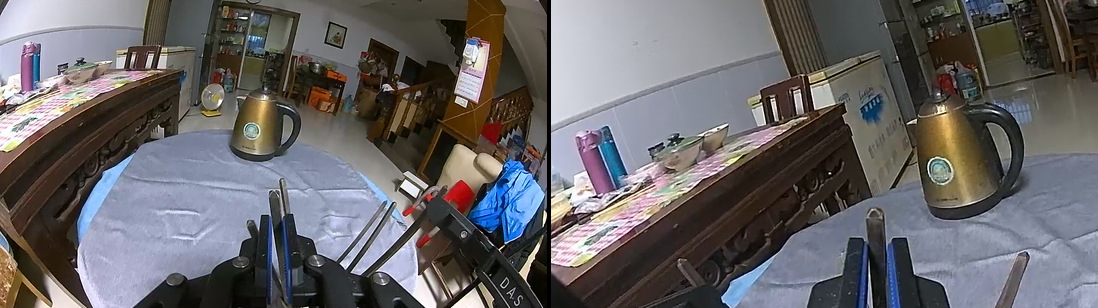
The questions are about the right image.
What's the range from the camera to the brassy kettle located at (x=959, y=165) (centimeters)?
The camera sees the brassy kettle located at (x=959, y=165) at a depth of 65.2 cm.
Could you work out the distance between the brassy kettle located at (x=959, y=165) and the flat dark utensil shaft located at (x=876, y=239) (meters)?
The segment joining the brassy kettle located at (x=959, y=165) and the flat dark utensil shaft located at (x=876, y=239) has a length of 0.549 m.
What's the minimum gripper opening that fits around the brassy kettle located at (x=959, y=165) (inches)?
The real-world width of the brassy kettle located at (x=959, y=165) is close to 7.7 in.
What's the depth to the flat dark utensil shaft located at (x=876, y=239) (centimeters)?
From the viewpoint of this photo, the flat dark utensil shaft located at (x=876, y=239) is 12.4 cm away.
